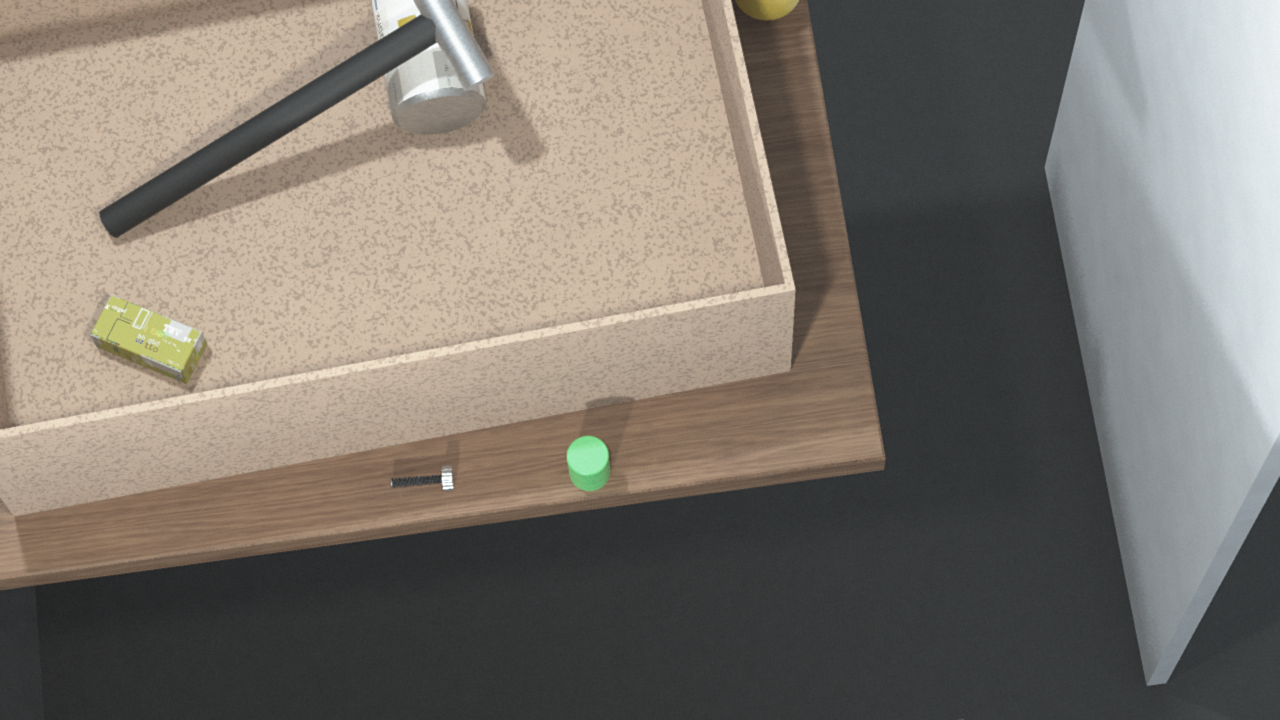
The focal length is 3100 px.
From the camera's viewpoint, is the box at pixel 149,339 closer in than pixel 965,504?
Yes
Tell me the distance between pixel 823,557 and the cylinder at pixel 588,463. Answer in feet.
The distance is about 3.0 ft.
Can you tell how far the hammer at pixel 306,107 is from the camera, in feet?
7.7 ft.
Which one is closer up, the bolt at pixel 428,480 or pixel 383,547?
That's the bolt at pixel 428,480.
Not the pixel distance, the real one: how far is the bolt at pixel 428,480 from the box at pixel 149,339, in feet?
Close to 0.8 ft.
Distance from the hammer at pixel 306,107 to pixel 1167,107, in feet?
Straight line: 2.5 ft.
Estimate the true distance between pixel 383,547 and pixel 965,504. Answer in feet.
That's roughly 2.0 ft.
Distance of the cylinder at pixel 588,463 from camera < 4 ft?
No
